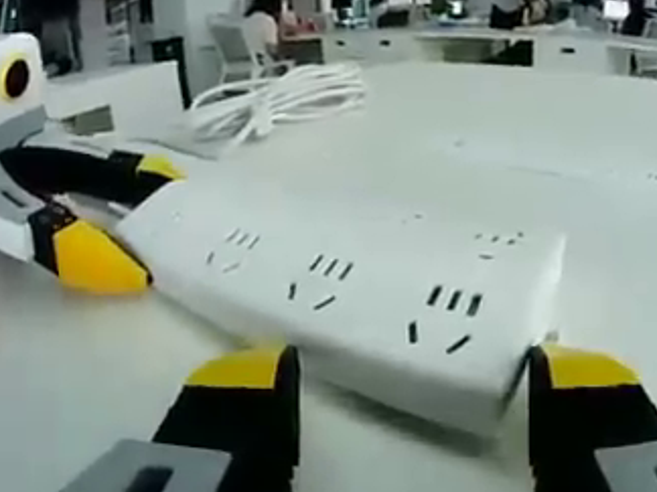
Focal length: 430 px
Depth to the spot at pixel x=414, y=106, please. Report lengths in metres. Close to 0.49 m.
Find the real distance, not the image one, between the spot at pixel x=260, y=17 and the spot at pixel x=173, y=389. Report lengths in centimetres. Straight line: 321 cm.
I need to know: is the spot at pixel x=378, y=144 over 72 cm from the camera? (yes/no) No
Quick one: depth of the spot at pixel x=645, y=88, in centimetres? Maybe 53 cm.
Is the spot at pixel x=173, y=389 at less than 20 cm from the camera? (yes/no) Yes
